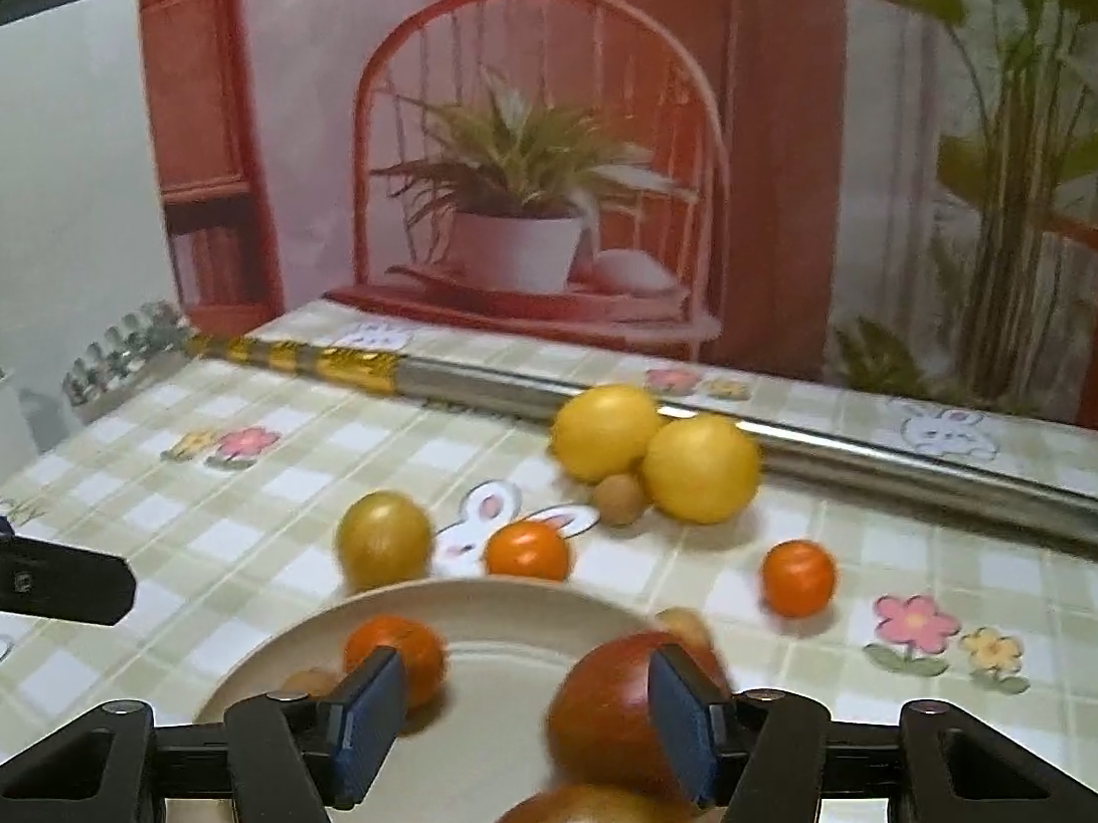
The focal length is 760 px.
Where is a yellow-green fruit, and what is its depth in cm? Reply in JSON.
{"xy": [704, 464], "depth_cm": 35.7}
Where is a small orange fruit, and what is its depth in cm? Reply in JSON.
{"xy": [799, 573], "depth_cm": 30.8}
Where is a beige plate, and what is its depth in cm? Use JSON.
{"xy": [464, 764], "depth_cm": 25.6}
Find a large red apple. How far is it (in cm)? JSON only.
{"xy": [598, 723], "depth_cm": 21.0}
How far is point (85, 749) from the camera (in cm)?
7.5
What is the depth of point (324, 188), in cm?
80.9
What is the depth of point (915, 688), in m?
0.27
